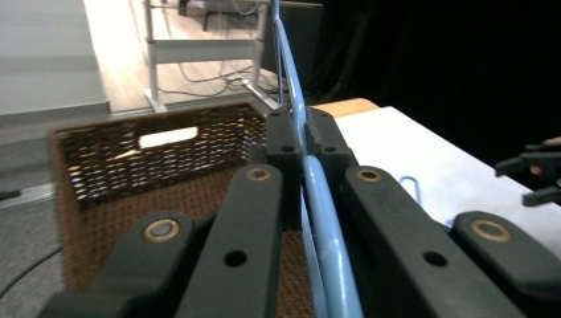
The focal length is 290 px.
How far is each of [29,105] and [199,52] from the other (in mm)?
940

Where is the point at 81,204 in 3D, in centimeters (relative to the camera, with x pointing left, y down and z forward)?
(25.7, 6.0, 36.9)

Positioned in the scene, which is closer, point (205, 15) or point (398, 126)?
point (398, 126)

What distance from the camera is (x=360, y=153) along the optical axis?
613mm

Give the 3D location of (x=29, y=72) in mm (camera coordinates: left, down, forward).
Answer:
(1174, -406, 1338)

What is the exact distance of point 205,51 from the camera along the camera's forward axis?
186.5 cm

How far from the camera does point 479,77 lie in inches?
43.03

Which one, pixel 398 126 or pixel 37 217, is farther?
pixel 37 217

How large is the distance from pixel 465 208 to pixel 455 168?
0.445ft

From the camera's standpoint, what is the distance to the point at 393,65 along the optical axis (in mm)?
1457

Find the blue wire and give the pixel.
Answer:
[324, 244]

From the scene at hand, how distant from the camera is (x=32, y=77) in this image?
1.352 m

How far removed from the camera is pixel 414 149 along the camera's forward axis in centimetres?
66.9

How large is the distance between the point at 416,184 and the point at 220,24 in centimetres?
262.8

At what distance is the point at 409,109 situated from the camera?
1390mm

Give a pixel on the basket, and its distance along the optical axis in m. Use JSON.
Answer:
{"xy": [99, 199], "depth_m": 0.384}

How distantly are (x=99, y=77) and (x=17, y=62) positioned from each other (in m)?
0.323

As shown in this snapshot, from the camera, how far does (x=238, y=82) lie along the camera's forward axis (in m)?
2.378

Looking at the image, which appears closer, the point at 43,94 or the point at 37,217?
the point at 37,217
